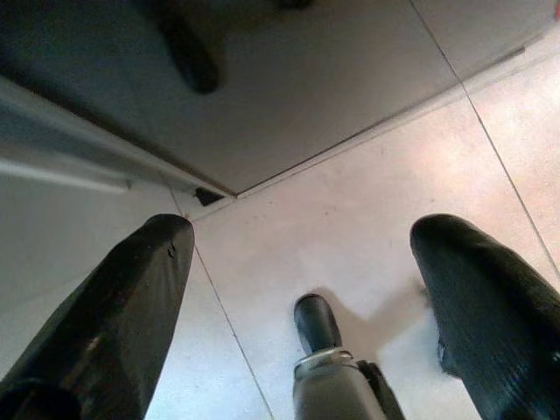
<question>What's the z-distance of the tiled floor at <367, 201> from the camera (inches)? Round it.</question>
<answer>25 in</answer>
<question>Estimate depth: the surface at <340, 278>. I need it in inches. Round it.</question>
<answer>25 in</answer>
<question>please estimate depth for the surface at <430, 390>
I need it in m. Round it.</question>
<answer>0.61 m</answer>
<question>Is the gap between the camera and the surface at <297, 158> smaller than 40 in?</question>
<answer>yes</answer>
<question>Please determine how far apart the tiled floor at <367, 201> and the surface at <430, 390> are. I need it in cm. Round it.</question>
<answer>34 cm</answer>
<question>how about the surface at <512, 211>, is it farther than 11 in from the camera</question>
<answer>yes</answer>
